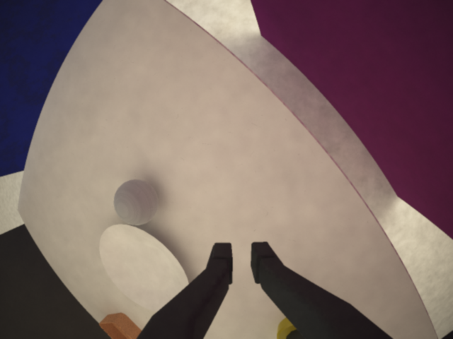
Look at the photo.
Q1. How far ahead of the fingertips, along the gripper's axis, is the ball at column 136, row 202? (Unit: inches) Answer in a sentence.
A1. The ball at column 136, row 202 lies ahead of the gripper tips, along the gripper axis, by 4.1 in.

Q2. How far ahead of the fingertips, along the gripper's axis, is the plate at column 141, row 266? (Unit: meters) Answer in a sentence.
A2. Depth-wise, along the approach, the plate at column 141, row 266 lies in front of the fingers by 0.184 m.

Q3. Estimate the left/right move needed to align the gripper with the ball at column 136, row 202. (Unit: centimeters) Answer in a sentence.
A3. To line the gripper up with the ball at column 136, row 202, it needs to move 10.8 cm left.

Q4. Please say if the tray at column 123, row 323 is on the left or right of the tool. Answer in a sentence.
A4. In this image, the tray at column 123, row 323 sits on the gripper's left.

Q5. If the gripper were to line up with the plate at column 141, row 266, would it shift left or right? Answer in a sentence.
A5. The lateral correction needed for the plate at column 141, row 266 is to the left.

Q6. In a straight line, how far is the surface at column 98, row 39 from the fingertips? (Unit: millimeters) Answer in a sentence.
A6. From the fingertips, the distance to the surface at column 98, row 39 comes to 349 mm.

